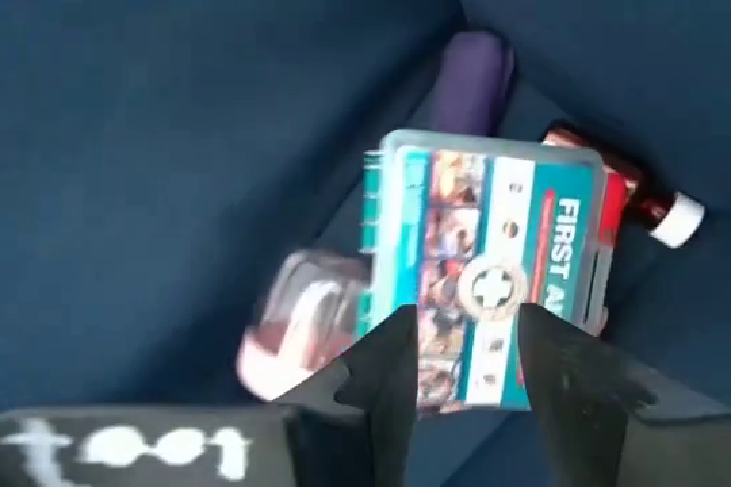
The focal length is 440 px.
Suppose the robot picks up the small bottle at (646,203), then the first-aid packet at (490,264). Which way does its hand move between the picks, left or right? Return JSON.
Answer: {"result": "left"}
From the camera's view, does putting your hand on the right side of the first-aid packet at (490,264) and pushing move the first-aid packet at (490,264) toward the small bottle at (646,203)? Return JSON.
Answer: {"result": "no"}
